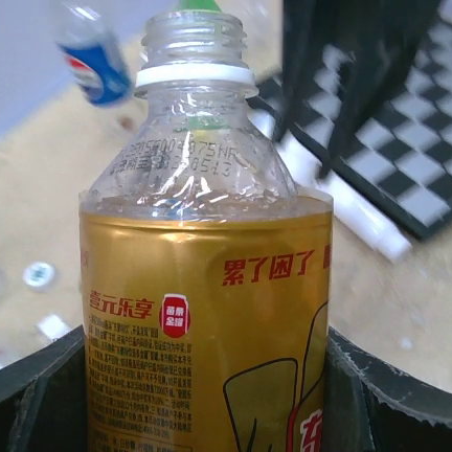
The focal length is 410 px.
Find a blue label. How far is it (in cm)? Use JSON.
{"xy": [100, 72], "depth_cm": 45.1}
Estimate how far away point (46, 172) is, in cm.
53.6
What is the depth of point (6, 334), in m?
0.409
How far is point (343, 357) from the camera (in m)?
0.100
